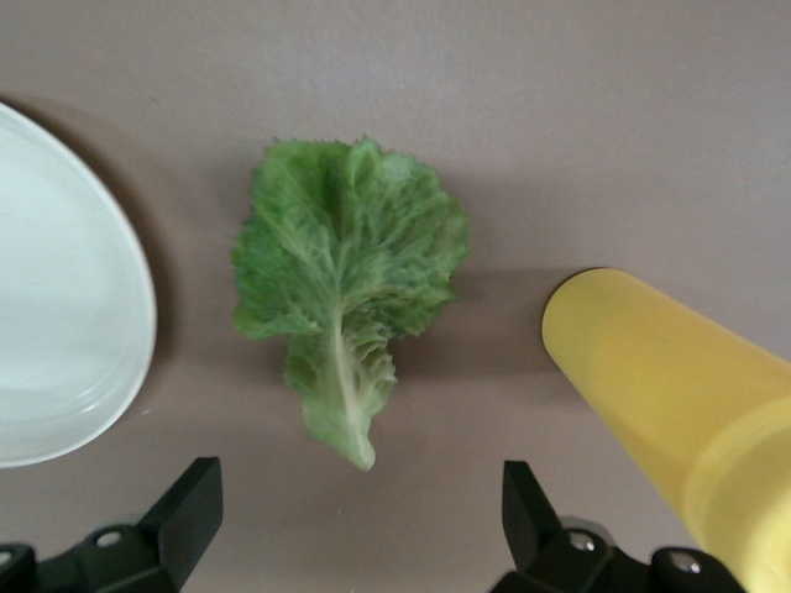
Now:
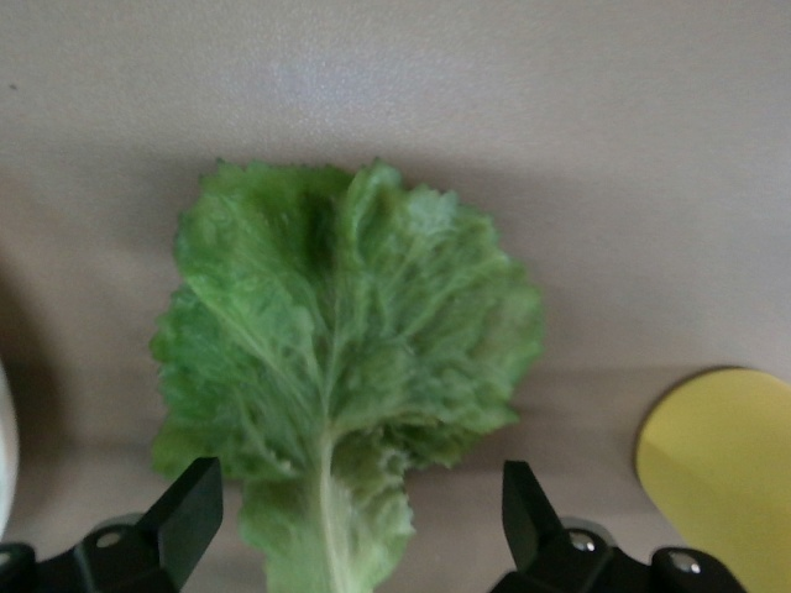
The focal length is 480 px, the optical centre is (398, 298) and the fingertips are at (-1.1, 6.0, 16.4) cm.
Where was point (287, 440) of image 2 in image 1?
[314, 309]
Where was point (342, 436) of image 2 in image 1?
[348, 310]
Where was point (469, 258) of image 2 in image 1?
[422, 196]
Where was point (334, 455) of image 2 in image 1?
[343, 320]
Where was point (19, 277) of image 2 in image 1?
[152, 214]
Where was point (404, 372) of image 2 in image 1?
[384, 264]
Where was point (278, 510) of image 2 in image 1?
[309, 359]
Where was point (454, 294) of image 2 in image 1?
[414, 218]
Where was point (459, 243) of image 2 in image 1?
[416, 187]
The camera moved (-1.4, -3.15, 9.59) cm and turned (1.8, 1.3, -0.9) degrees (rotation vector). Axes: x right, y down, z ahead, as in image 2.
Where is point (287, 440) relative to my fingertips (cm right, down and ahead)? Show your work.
Same point in image 1: (314, 309)
Lens distortion: small
With the camera's turn undone = (314, 309) rotated by (-1.8, -1.3, 0.9) degrees = (302, 323)
Parallax in y = 323 - 440 = -117 px
Pixels from centre = 323 - 298 = 25 px
Depth = (focal length * move down - pixels from centre * move ahead) / parallax = (480 * (-3.15) - 25 * 9.59) / (-117) = (-1512 - 239.75) / (-117) = -1751.75 / (-117) = 15.0 cm
Right of the camera = (x - centre x) * depth / focal length = (287 - 398) * 15.0 / 480 = -3.5 cm
Down from the camera = (y - centre y) * depth / focal length = (440 - 298) * 15.0 / 480 = 4.4 cm
From the fingertips = (right, down, depth) - fingertips = (-3.5, 4.4, 15.0) - (-1.1, 6.0, 16.4) = (-2.4, -1.6, -1.4) cm
Between the fingers? maybe
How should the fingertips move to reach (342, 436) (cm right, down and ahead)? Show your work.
Same point in image 1: (348, 310)
Lens distortion: small
With the camera's turn undone = (348, 310) rotated by (-1.8, -1.3, 0.9) degrees = (337, 324)
Parallax in y = 324 - 436 = -112 px
Pixels from centre = 324 - 298 = 26 px
Depth = (focal length * move down - pixels from centre * move ahead) / parallax = (480 * (-3.15) - 26 * 9.59) / (-112) = (-1512 - 249.34) / (-112) = -1761.34 / (-112) = 15.7 cm
Right of the camera = (x - centre x) * depth / focal length = (342 - 398) * 15.7 / 480 = -1.8 cm
Down from the camera = (y - centre y) * depth / focal length = (436 - 298) * 15.7 / 480 = 4.5 cm
From the fingertips = (right, down, depth) - fingertips = (-1.8, 4.5, 15.7) - (-1.1, 6.0, 16.4) = (-0.7, -1.5, -0.7) cm
Between the fingers? maybe
